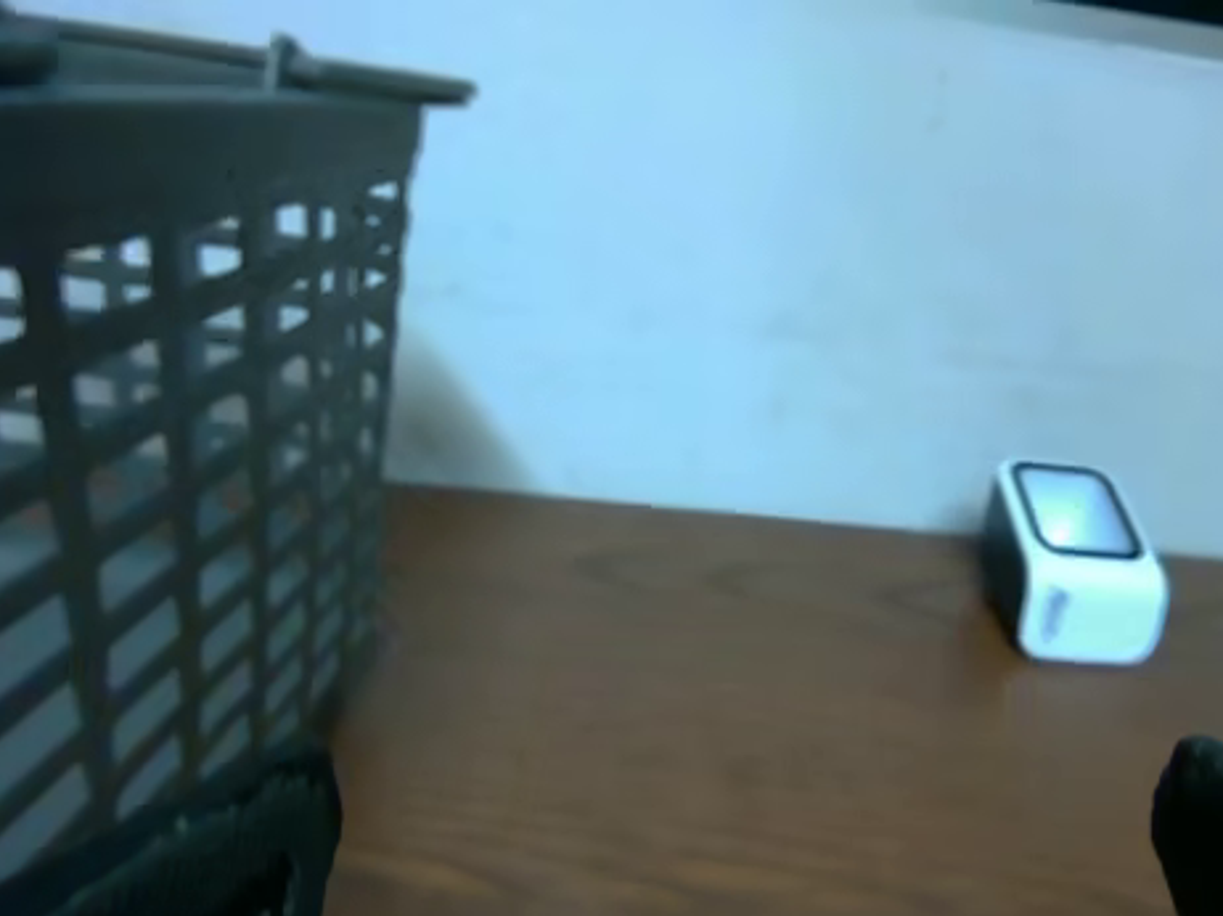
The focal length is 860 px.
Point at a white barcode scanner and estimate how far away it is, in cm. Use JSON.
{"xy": [1073, 578], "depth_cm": 49.9}
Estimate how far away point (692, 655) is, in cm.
48.1
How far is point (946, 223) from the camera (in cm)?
55.7
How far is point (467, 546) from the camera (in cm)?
55.5
